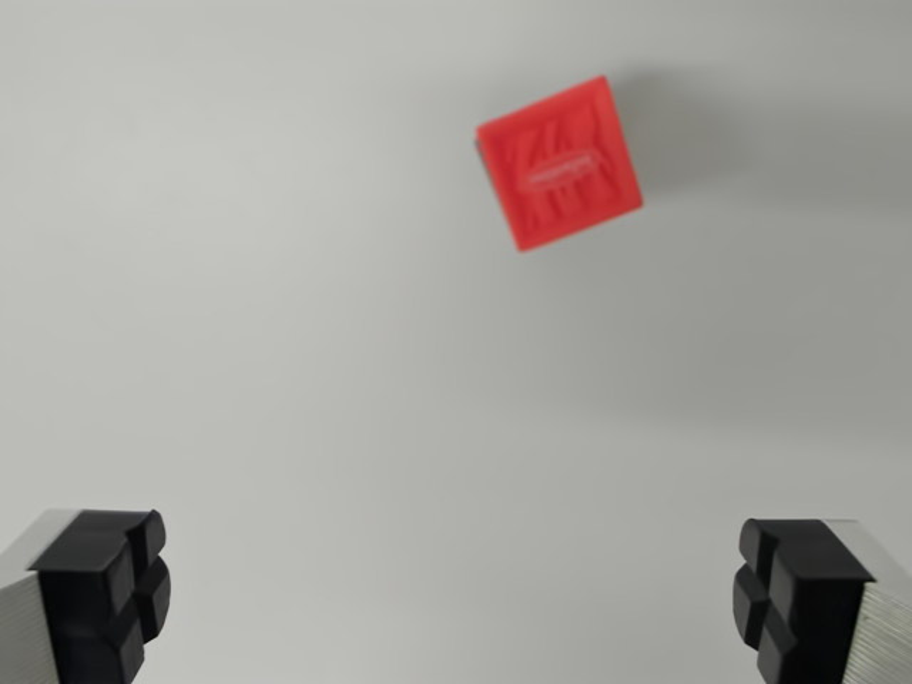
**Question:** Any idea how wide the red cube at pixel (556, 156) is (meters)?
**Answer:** I'd say 0.054 meters.

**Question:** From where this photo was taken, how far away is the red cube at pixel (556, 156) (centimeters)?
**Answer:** The camera is 29.3 centimeters from the red cube at pixel (556, 156).

